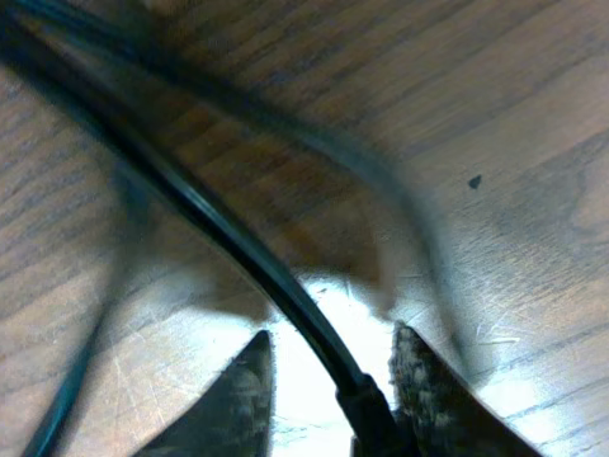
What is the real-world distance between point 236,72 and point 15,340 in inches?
3.45

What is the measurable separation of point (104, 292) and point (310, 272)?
51 mm

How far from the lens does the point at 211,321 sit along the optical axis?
107 mm

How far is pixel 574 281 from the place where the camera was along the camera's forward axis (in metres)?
0.10

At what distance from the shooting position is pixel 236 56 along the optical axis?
84 millimetres

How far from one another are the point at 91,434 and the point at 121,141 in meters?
0.09

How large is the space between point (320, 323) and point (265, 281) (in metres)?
0.02

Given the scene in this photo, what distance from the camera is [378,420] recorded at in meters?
0.09

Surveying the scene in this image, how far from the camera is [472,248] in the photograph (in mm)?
100

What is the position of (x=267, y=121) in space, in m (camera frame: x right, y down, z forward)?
(-0.008, -0.023, 0.089)

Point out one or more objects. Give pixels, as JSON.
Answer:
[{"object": "black cable", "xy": [218, 235]}]

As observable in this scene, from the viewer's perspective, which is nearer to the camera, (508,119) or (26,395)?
(508,119)

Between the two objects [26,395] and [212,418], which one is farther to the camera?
[26,395]

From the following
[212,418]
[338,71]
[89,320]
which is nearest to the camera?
[212,418]

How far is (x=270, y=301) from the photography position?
0.10m

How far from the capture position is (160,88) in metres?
0.09

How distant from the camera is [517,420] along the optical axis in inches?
4.78

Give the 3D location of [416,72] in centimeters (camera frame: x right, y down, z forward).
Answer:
(2.4, -3.3, 8.5)
